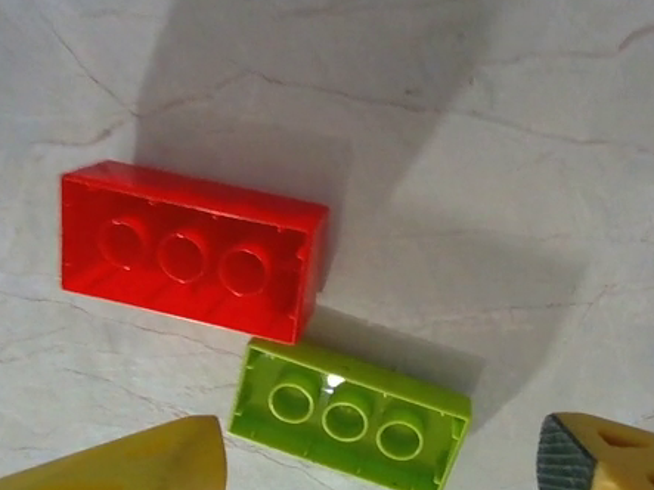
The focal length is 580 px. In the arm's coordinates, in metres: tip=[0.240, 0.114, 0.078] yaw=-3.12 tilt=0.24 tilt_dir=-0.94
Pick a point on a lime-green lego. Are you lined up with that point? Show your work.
Lime-green lego: at (329, 409)
Spot straight below the gripper: (415, 289)
Offset right in the image ≈ -0.023 m
Offset up in the image ≈ -0.033 m
Image right, in the arm's axes = (cos(yaw), sin(yaw)) = (cos(-3.12), sin(-3.12)) = (-1.000, -0.022)
Image up, in the arm's axes = (-sin(yaw), cos(yaw)) = (0.022, -1.000)
Move = offset right · image right + offset up · image up = -0.023 · (-1.000, -0.022) + (-0.033) · (0.022, -1.000) = (0.022, 0.034) m
Goal = tip + move = (0.240, 0.114) + (0.022, 0.034) = (0.262, 0.148) m
Length of the move = √(0.022² + 0.034²) = 0.040 m
Lined up (within 0.02 m)? 0.040 ≥ 0.02, so no
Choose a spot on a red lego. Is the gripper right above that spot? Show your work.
Red lego: at (171, 244)
Spot straight below the gripper: (415, 289)
Offset right in the image ≈ -0.059 m
Offset up in the image ≈ 0.017 m
Image right, in the arm's axes = (cos(yaw), sin(yaw)) = (cos(-3.12), sin(-3.12)) = (-1.000, -0.022)
Image up, in the arm's axes = (-sin(yaw), cos(yaw)) = (0.022, -1.000)
Move = offset right · image right + offset up · image up = -0.059 · (-1.000, -0.022) + 0.017 · (0.022, -1.000) = (0.059, -0.016) m
Goal = tip + move = (0.240, 0.114) + (0.059, -0.016) = (0.299, 0.098) m
Length of the move = √(0.059² + (-0.016)²) = 0.061 m
Lined up (within 0.02 m)? 0.061 ≥ 0.02, so no
